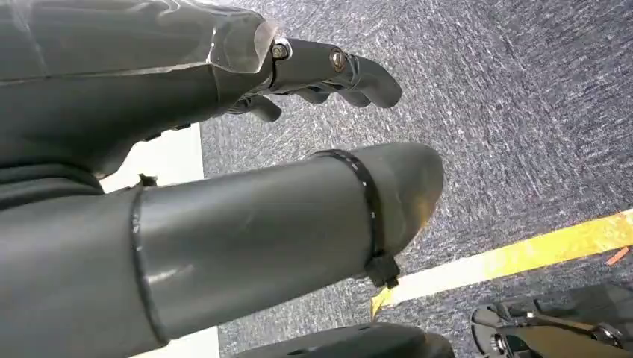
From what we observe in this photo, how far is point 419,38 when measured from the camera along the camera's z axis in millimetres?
704

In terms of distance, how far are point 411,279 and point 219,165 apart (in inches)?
33.60

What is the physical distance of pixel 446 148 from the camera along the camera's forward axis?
2.050 ft

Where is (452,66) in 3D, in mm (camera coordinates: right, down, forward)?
(273, -229, 641)

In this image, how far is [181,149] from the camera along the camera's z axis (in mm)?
1321

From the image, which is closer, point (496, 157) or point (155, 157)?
point (496, 157)

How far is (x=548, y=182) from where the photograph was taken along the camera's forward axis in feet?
1.639

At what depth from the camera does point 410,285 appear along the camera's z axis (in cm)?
63.0

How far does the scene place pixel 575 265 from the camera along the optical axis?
0.460m

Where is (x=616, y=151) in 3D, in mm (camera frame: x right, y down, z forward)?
(422, -41, 450)

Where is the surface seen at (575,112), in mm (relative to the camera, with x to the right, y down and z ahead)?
(396, -105, 490)

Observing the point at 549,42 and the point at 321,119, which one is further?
the point at 321,119

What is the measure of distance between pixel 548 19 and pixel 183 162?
3.948ft

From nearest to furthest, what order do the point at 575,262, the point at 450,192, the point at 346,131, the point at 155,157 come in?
1. the point at 575,262
2. the point at 450,192
3. the point at 346,131
4. the point at 155,157

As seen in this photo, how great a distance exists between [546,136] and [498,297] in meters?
0.270

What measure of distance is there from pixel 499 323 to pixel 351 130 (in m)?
0.500

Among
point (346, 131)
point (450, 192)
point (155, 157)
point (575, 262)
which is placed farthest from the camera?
point (155, 157)

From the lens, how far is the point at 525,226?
511mm

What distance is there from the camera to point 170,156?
1.264 metres

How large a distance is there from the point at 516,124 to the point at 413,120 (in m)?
0.197

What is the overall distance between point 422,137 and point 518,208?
0.735ft

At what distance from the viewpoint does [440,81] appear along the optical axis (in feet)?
2.149
